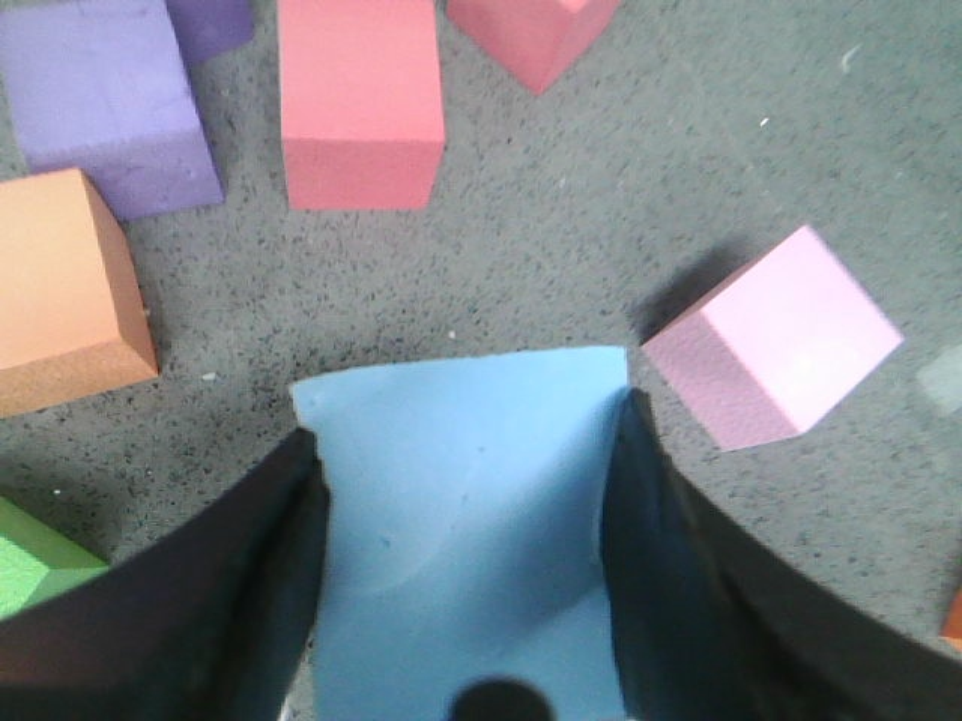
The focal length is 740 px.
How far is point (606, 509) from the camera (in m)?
0.12
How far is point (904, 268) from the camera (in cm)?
37.8
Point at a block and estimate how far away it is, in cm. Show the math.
Location: (762, 356)
Edge pixels: (693, 413), (855, 282)
Size in the image = √((855 − 693)² + (413 − 282)²) = 208 px
True size ≈ 8.3 cm
Distance = focal length × true size / size in the image = 740 × 8.3 / 208 = 29.5 cm
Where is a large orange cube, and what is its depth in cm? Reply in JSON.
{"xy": [75, 337], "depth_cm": 23.5}
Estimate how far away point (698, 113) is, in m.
0.38
